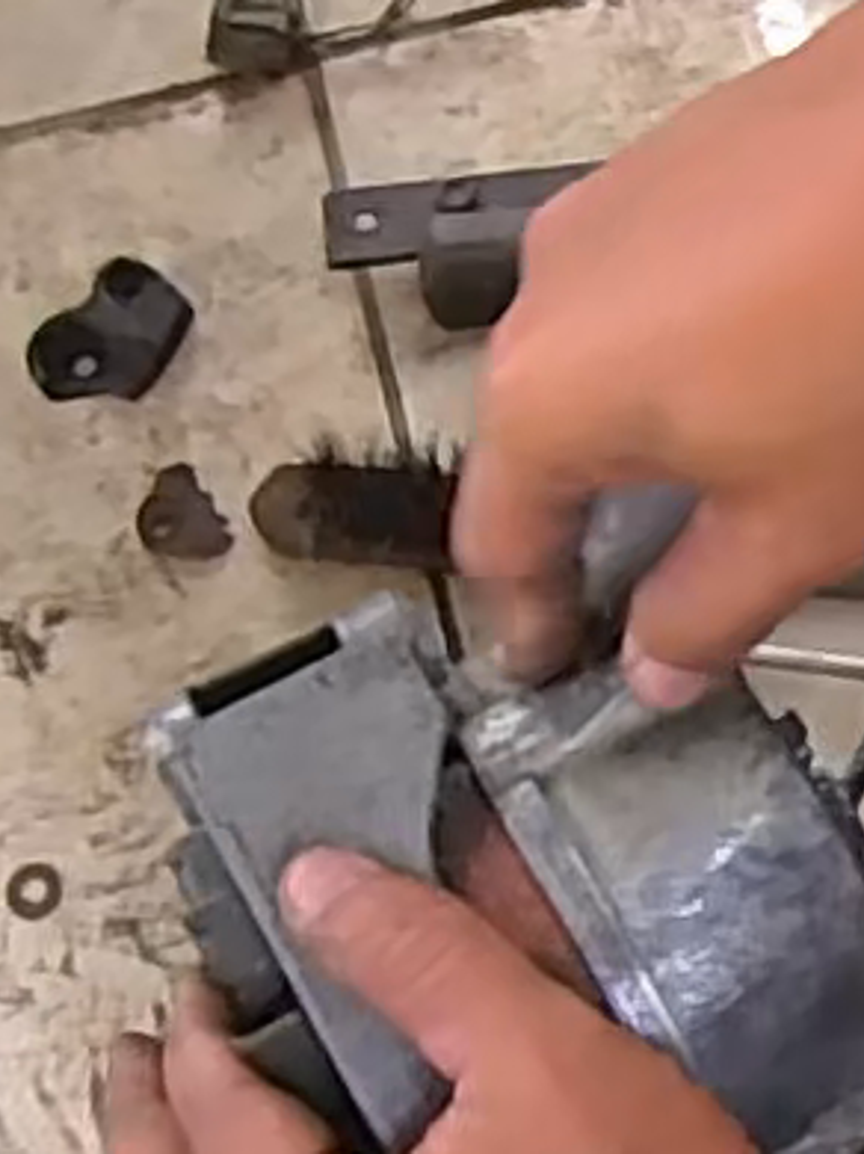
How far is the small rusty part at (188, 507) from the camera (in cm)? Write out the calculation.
Edge pixels: (135, 520), (228, 521)
True size: about 3.1 cm
Apparent size = sqrt((228 - 135)^2 + (521 - 520)^2) = 93 px
Focal length: about 1790 px
Depth = focal length * true size / apparent size = 1790 * 3.1 / 93 = 59.7 cm
